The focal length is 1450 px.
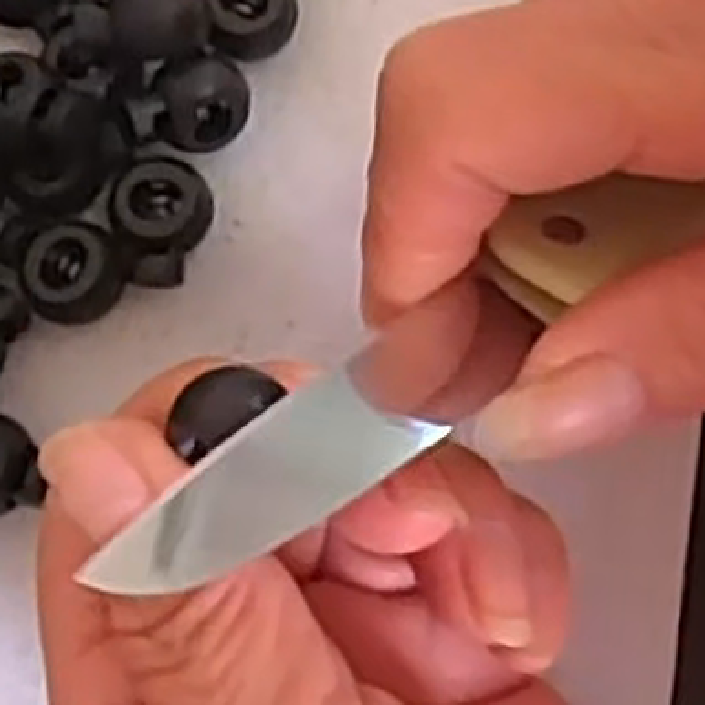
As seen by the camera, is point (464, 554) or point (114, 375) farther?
point (114, 375)

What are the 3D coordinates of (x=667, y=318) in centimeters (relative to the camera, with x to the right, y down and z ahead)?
(4.3, -0.5, 19.5)

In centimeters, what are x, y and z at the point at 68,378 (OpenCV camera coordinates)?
(-5.3, 0.5, 28.0)

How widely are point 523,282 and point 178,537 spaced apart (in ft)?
0.211

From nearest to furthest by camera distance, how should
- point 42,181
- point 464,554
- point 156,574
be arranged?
point 156,574 < point 464,554 < point 42,181

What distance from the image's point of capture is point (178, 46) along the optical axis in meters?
0.269

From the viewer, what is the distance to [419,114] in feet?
0.608

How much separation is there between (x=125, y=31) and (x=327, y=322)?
66 millimetres

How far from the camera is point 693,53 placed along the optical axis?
0.178m

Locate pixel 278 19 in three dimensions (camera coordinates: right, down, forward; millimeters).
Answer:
(-15, -65, 281)

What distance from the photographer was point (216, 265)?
0.927 feet

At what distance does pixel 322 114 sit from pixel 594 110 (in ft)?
0.368

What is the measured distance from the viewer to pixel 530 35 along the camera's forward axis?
0.184 m

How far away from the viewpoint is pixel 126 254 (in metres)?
0.272

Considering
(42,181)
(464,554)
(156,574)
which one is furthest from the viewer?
(42,181)

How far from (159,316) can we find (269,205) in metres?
0.030

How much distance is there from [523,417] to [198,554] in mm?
48

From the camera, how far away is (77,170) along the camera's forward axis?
0.274 metres

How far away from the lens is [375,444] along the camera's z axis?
19.4cm

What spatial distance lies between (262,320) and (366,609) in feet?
0.225

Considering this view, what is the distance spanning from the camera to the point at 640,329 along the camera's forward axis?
0.644 feet

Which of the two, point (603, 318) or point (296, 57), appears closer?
point (603, 318)

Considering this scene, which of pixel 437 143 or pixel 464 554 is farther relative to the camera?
pixel 464 554
